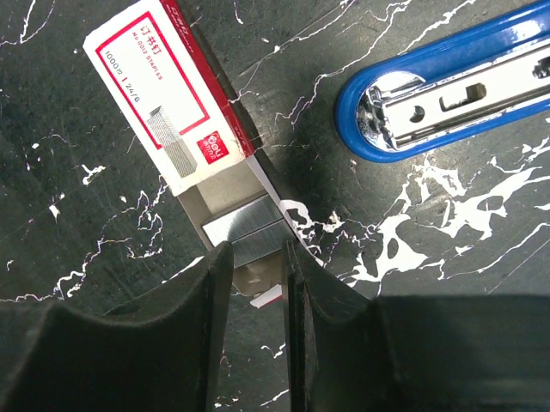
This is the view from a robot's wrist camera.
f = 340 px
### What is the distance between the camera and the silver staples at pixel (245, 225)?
About 150 millimetres.

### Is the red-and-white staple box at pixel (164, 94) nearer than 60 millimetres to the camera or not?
No.

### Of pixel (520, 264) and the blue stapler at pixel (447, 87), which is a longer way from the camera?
Pixel (520, 264).

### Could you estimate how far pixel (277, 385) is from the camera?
About 191 millimetres.

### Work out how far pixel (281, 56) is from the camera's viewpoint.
About 132 millimetres.

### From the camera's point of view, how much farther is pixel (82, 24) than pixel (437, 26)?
About 22 millimetres.

